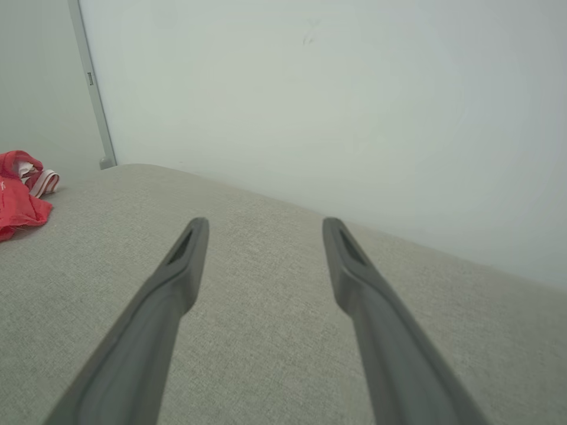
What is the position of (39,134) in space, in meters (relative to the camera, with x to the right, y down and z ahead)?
(-0.693, -0.223, 0.749)

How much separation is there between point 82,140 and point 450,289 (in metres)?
1.039

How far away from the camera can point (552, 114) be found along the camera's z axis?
1.337ft

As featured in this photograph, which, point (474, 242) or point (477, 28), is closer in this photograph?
point (477, 28)

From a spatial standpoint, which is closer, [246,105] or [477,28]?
[477,28]

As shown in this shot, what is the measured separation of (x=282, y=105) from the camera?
591mm

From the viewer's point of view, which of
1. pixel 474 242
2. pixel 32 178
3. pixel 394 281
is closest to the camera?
pixel 394 281

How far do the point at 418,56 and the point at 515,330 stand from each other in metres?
0.393

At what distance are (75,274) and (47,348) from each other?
0.299ft

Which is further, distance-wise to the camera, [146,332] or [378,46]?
[378,46]

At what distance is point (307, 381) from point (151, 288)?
197 millimetres

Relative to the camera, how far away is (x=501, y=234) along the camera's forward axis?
501mm

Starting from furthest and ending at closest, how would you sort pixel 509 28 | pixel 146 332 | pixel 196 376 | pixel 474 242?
pixel 474 242
pixel 509 28
pixel 196 376
pixel 146 332

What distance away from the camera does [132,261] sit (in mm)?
327

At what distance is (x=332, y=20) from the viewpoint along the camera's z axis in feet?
1.591

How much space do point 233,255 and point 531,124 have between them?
46.0cm

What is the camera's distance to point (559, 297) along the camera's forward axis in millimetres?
349

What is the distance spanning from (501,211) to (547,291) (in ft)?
0.545

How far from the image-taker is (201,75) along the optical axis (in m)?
0.656

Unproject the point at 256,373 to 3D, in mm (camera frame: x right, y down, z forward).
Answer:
(-22, 129, 228)

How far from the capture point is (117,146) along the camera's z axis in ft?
3.091

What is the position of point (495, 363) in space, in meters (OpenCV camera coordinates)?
(0.181, 0.129, 0.252)

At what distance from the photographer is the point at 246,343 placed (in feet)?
0.817
